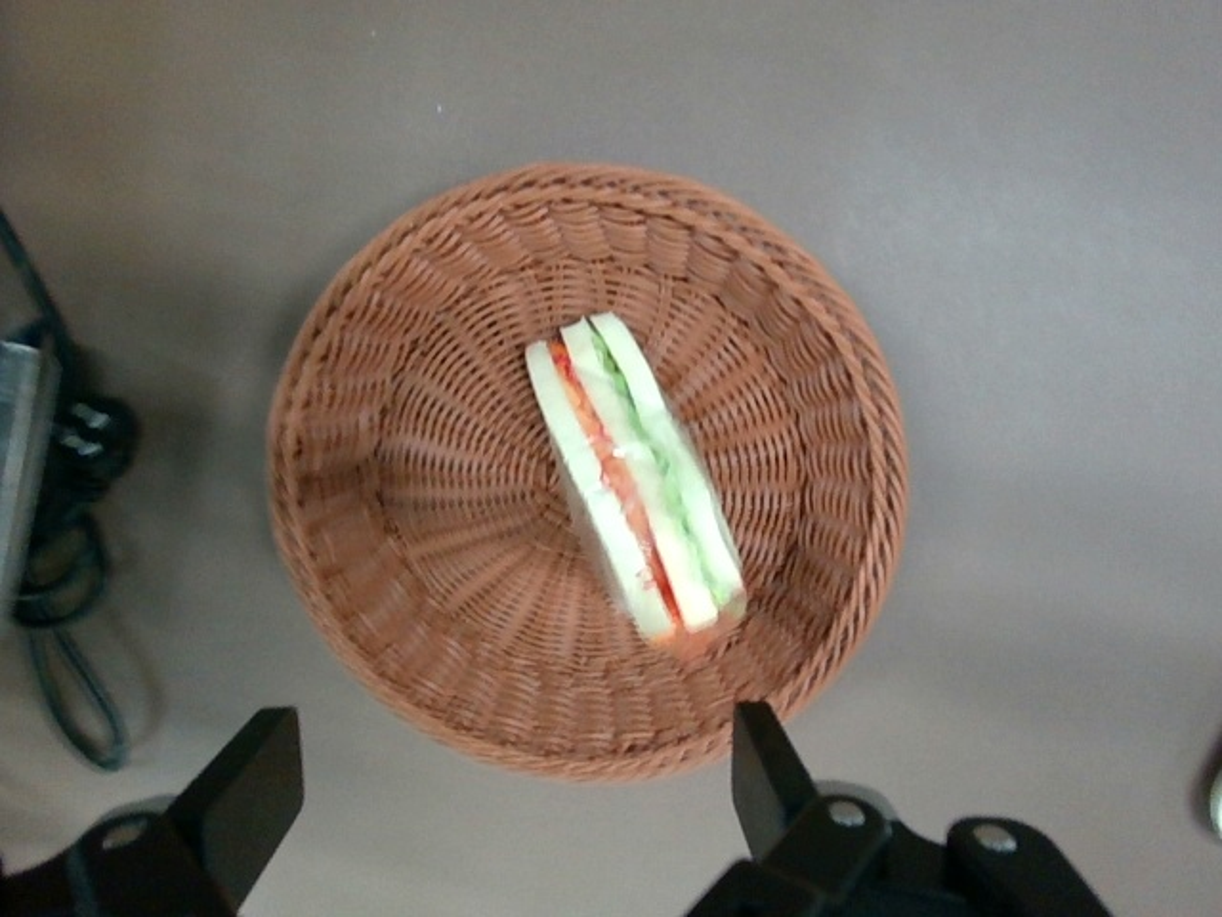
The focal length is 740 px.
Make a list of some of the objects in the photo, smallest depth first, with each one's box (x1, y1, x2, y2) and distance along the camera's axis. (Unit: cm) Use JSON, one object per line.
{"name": "wrapped sandwich", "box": [525, 313, 747, 657], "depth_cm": 28.0}
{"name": "brown wicker basket", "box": [269, 164, 907, 779], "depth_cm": 39.1}

